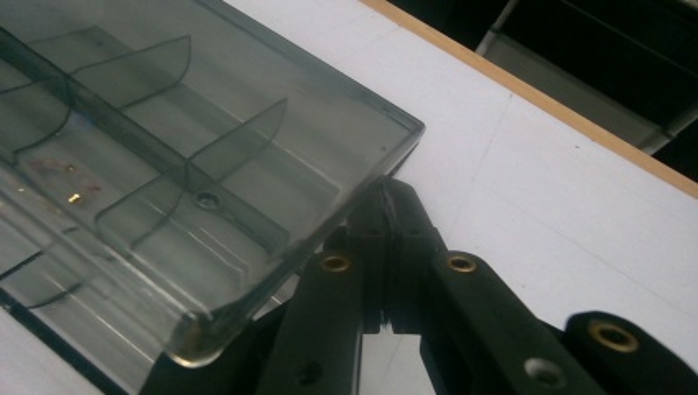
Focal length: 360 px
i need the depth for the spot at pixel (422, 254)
around 8.0 centimeters

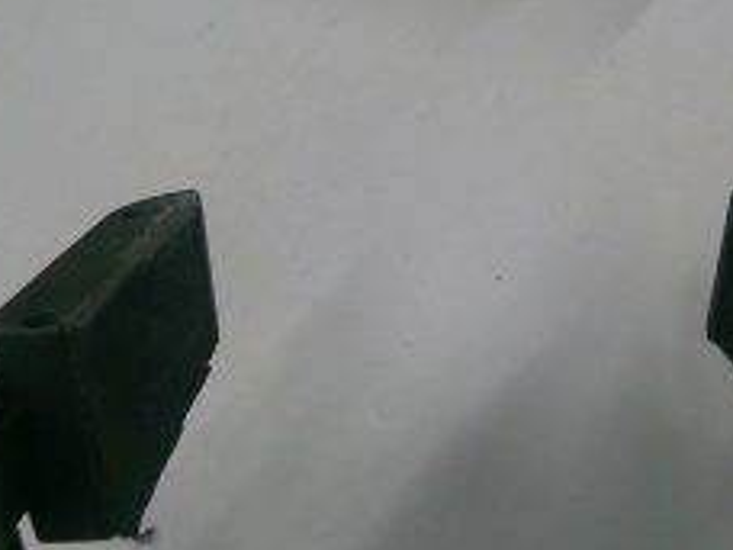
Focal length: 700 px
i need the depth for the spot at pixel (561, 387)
around 11.7 centimeters

